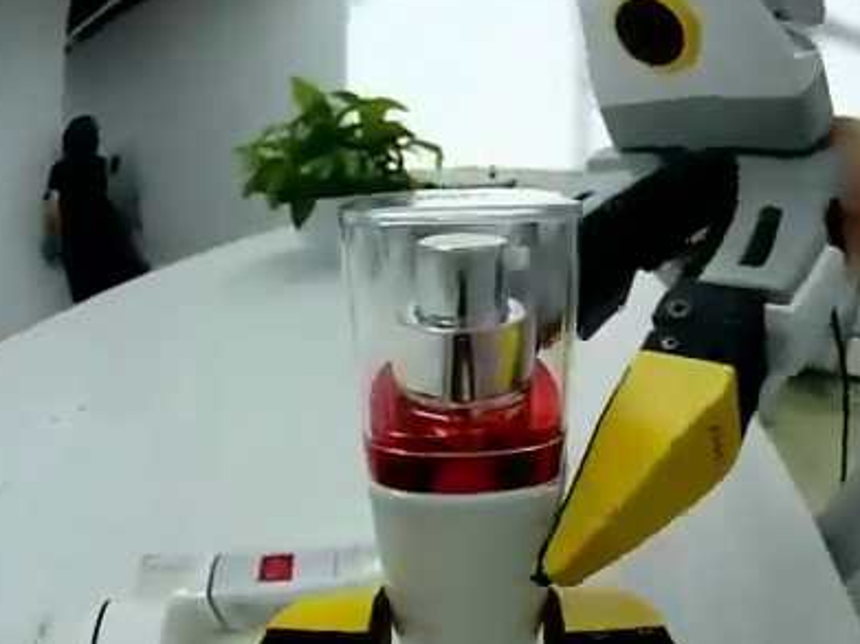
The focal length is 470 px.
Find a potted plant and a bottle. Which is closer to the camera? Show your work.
Potted plant: at (346, 146), depth ≈ 77.0 cm
Bottle: at (462, 278), depth ≈ 6.5 cm
Depths: 6.5 < 77.0
Answer: bottle
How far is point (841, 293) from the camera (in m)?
0.078
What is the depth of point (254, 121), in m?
1.980
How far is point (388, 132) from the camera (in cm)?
78.2
